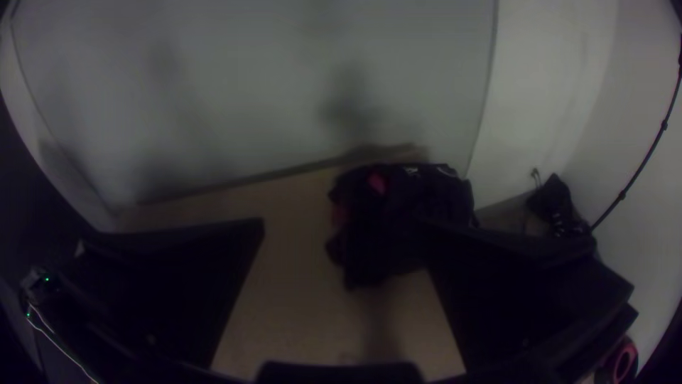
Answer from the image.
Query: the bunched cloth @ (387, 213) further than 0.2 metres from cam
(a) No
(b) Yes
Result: b
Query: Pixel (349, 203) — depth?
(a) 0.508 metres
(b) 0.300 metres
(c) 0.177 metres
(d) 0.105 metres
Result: a
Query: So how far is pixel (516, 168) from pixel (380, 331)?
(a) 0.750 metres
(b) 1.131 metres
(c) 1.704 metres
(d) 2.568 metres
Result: b
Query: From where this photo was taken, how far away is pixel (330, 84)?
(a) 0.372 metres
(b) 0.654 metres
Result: b
